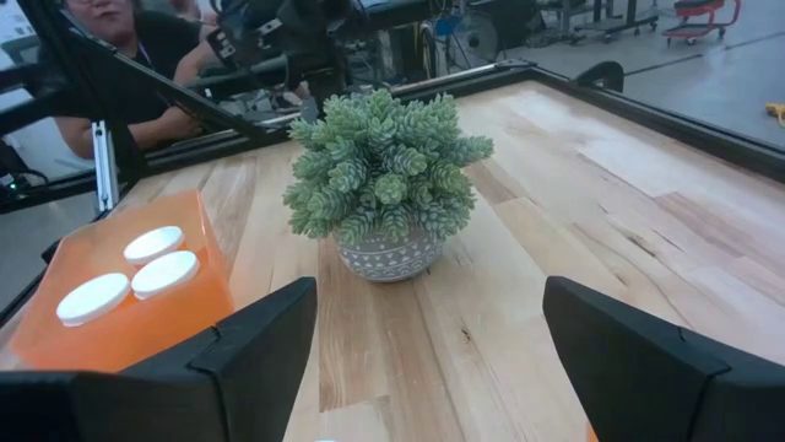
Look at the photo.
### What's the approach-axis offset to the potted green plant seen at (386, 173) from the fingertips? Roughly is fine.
17 cm

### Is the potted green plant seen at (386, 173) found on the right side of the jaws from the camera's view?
nope

